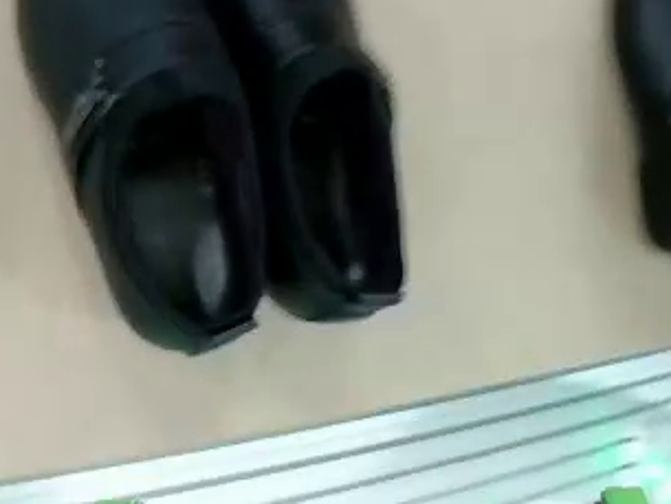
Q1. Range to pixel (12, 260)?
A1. 37.9 cm

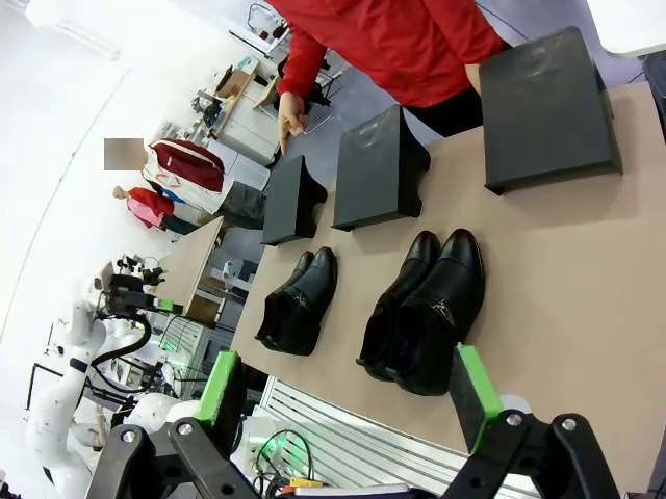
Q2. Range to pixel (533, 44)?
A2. 48.7 cm

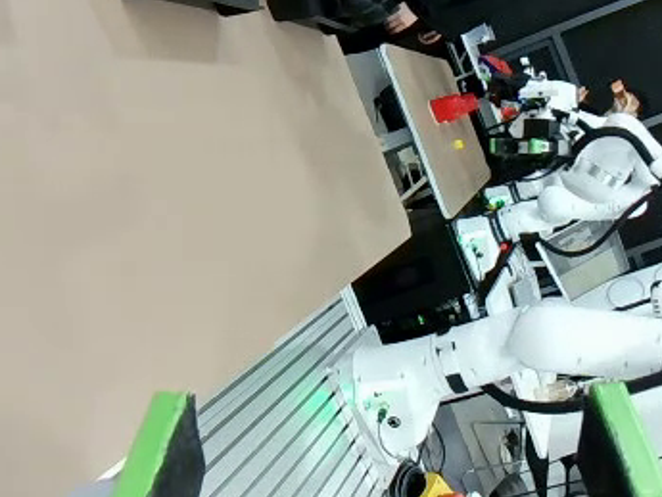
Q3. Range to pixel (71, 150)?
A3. 54.5 cm

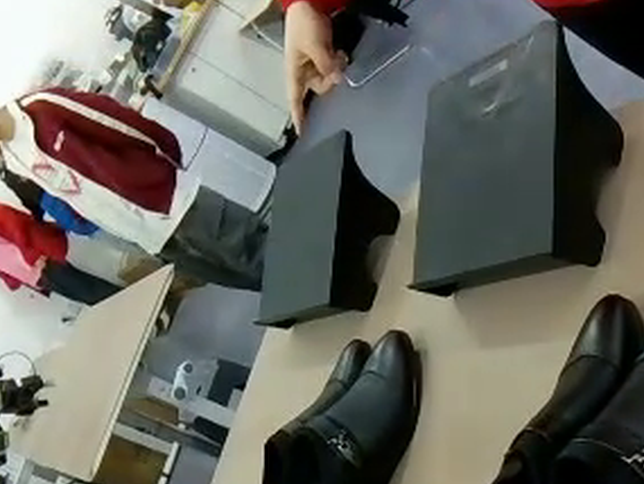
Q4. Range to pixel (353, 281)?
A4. 106.2 cm

